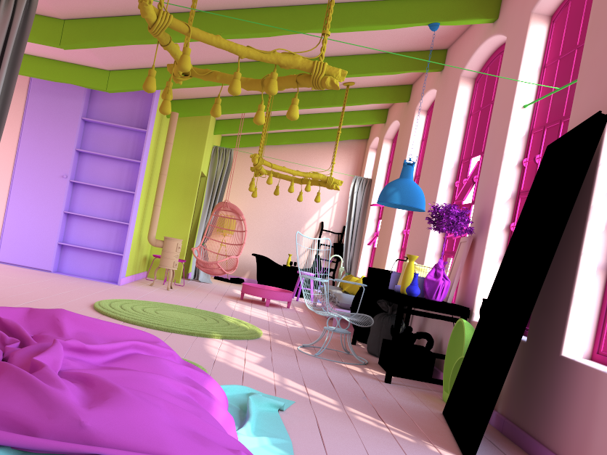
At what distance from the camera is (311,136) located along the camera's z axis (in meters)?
15.0

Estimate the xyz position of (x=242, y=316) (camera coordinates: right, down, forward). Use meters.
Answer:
(-0.83, 1.20, 8.69)

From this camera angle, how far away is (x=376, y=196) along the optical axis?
1297cm

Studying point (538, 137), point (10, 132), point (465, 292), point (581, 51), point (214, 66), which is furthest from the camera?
point (10, 132)

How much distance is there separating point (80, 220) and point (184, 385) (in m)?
7.35

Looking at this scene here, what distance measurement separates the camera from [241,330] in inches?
275

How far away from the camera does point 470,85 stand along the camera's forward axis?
8.11m

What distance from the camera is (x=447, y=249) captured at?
25.9 ft

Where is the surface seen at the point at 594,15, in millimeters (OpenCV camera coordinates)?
(2076, -1513, 4735)

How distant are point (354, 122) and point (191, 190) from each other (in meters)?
3.62

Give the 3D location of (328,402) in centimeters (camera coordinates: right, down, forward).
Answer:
(18, 128, 466)

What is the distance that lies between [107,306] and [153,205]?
3.68 meters

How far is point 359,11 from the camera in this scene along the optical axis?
22.6ft

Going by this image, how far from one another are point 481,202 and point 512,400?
7.18 feet

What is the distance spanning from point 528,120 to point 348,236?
295 inches

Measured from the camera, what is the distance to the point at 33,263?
9.34 m

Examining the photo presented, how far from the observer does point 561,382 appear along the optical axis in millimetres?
4110

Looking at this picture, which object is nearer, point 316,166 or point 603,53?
point 603,53

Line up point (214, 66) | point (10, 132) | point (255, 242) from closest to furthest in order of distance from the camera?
1. point (214, 66)
2. point (10, 132)
3. point (255, 242)

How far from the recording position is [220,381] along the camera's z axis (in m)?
4.64

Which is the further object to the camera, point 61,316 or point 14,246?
point 14,246

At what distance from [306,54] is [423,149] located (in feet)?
8.72

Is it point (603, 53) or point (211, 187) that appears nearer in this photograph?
point (603, 53)
